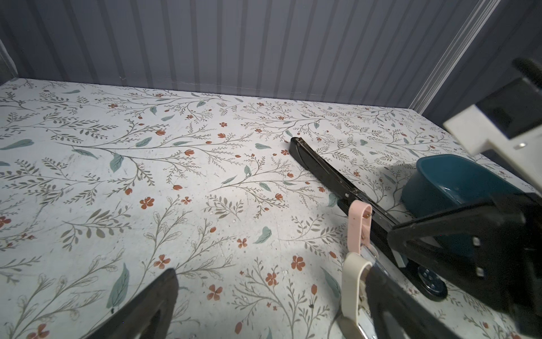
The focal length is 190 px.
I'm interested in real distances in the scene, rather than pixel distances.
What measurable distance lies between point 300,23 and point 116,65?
0.459 meters

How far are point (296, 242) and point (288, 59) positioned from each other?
1.580 feet

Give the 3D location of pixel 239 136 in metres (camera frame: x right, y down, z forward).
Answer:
(-0.064, -0.063, 0.382)

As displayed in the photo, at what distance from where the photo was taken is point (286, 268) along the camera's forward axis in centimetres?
21.4

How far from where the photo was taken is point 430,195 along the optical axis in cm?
27.2

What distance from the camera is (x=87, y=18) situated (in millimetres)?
387

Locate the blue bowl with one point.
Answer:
(439,188)

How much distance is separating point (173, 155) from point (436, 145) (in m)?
0.658

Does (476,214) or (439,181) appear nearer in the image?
(476,214)

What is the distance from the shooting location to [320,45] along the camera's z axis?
21.14 inches

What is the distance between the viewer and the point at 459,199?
35.9 centimetres

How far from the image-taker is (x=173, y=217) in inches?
9.13

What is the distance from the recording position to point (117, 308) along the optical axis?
16.3cm

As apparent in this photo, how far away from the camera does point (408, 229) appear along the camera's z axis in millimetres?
177

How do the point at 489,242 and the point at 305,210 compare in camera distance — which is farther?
the point at 305,210

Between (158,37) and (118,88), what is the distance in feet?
0.462

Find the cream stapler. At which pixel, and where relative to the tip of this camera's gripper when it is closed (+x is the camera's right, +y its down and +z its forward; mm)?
[351,282], offset (67, 36, 63)

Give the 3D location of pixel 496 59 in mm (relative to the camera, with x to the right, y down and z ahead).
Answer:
(664, -304, 561)

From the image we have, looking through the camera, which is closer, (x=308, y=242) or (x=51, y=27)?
(x=308, y=242)
